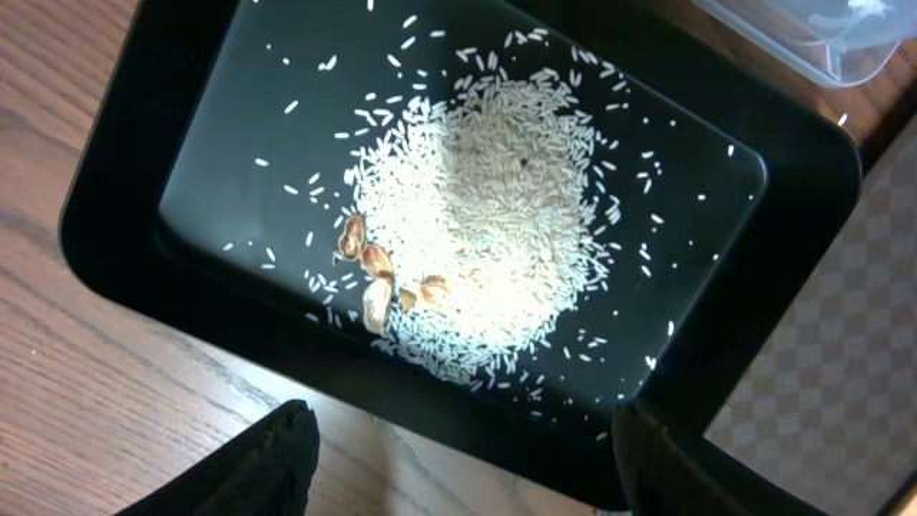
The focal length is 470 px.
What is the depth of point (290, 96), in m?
0.200
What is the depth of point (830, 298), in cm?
23.5
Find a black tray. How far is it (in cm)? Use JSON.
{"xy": [148, 230], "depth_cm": 20.6}
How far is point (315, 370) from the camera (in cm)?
19.6
